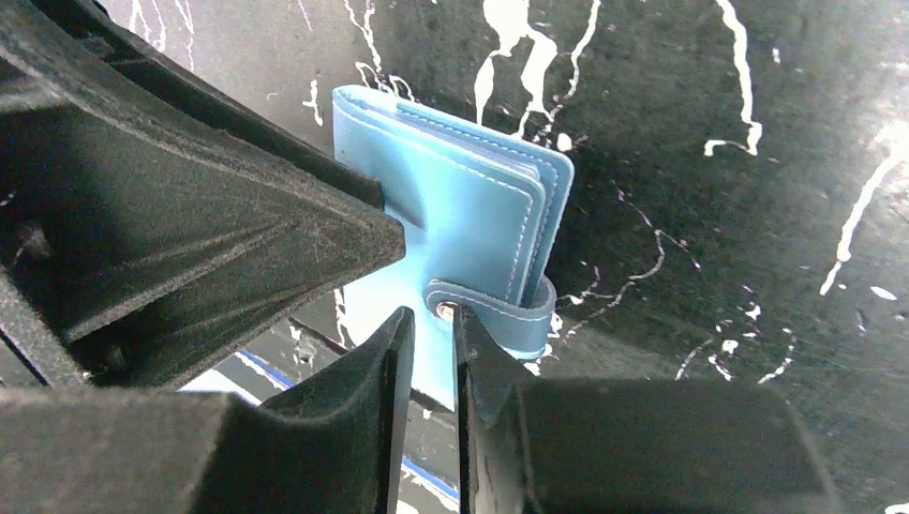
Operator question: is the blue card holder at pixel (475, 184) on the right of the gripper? yes
